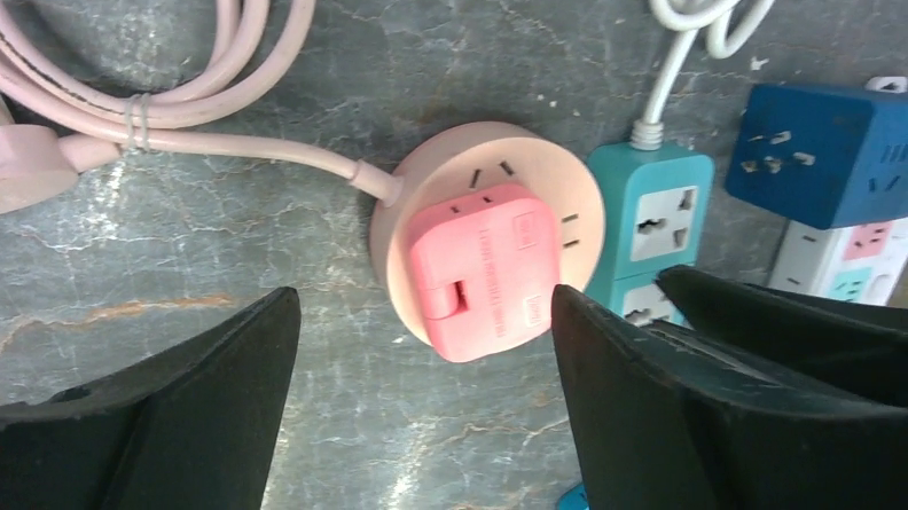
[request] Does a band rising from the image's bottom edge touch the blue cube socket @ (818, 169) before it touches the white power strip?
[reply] no
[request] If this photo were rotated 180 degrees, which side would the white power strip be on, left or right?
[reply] left
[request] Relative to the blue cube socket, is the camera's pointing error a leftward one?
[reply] yes
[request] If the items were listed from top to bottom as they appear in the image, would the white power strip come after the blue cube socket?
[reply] yes
